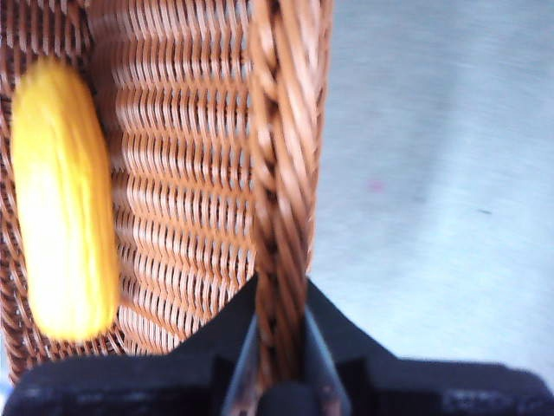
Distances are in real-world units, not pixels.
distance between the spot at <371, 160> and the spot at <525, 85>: 13.4 cm.
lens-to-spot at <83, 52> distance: 23.2 cm.
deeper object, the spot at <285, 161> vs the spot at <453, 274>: The spot at <453, 274>.
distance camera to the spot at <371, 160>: 33.0 cm.
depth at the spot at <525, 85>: 31.5 cm.
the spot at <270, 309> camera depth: 10.0 cm.
